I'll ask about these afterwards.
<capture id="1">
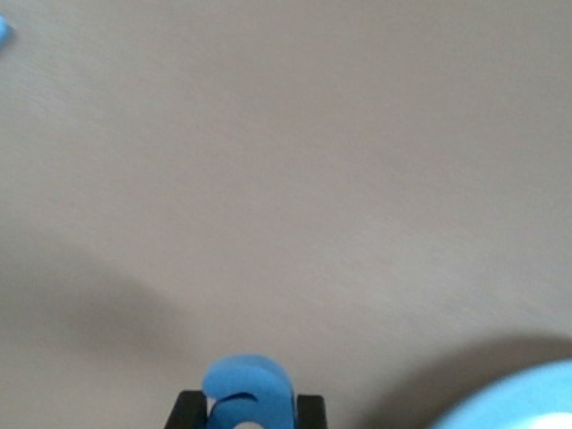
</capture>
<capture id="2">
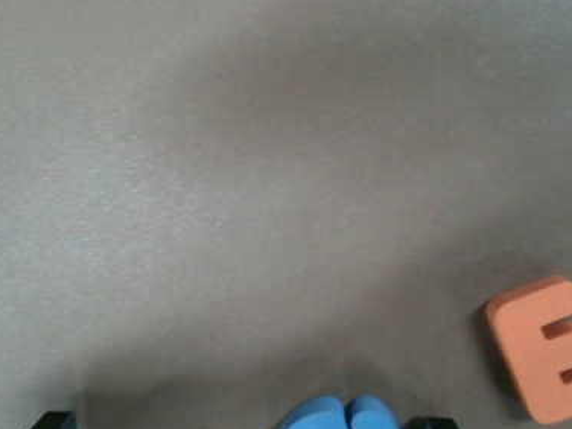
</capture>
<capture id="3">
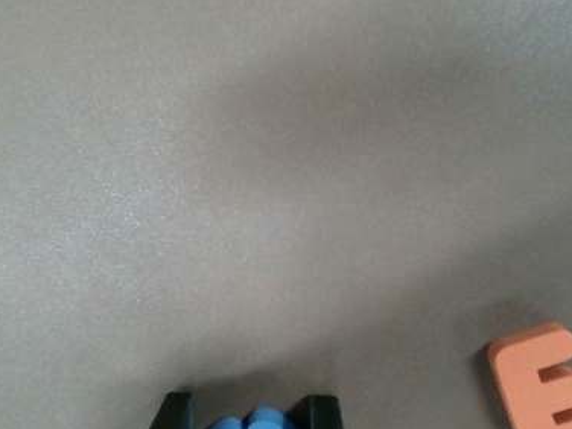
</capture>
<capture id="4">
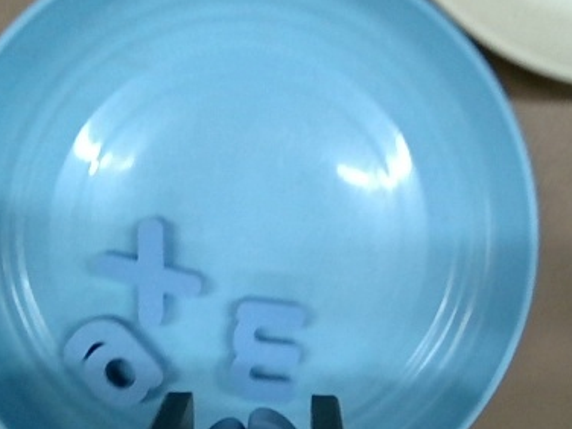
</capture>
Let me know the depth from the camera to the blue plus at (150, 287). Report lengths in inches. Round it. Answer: 8 inches.
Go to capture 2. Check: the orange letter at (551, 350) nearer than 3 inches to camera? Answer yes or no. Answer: No.
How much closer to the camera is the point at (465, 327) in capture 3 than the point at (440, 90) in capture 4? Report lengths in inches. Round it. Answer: 2 inches.
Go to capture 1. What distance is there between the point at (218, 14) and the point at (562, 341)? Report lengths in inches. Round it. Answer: 8 inches.
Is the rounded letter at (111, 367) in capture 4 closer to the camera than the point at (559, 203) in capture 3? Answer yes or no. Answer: No.
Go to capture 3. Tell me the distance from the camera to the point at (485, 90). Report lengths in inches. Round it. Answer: 6 inches.
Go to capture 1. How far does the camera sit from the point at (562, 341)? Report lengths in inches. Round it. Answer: 10 inches.
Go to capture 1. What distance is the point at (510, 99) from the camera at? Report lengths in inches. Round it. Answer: 10 inches.
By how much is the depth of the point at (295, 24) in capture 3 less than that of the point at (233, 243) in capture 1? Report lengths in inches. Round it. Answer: 3 inches.
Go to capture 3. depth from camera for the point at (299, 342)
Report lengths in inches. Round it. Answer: 6 inches.
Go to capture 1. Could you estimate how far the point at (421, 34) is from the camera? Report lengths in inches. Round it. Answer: 9 inches.
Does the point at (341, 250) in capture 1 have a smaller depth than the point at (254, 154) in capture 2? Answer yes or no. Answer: No.
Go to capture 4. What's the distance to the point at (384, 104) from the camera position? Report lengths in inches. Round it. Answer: 8 inches.
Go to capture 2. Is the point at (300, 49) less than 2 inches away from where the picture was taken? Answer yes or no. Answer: No.
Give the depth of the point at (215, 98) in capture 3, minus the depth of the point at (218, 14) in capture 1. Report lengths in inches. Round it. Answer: -3 inches.
